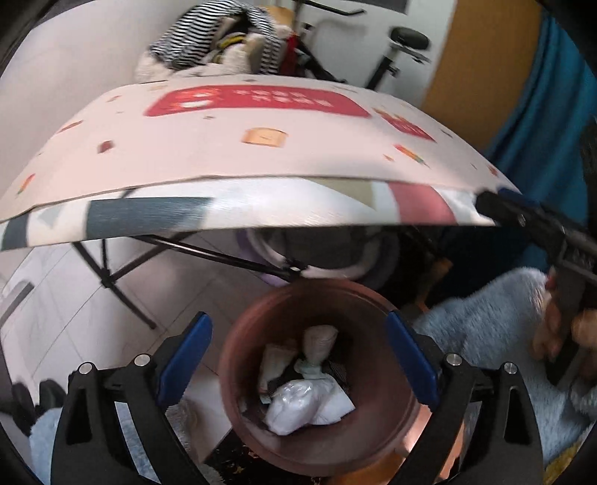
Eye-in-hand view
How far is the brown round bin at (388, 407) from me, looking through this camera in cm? 27.2
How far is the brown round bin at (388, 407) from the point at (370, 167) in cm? 33.9
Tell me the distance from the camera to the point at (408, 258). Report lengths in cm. 63.4
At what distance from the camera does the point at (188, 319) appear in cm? 56.2
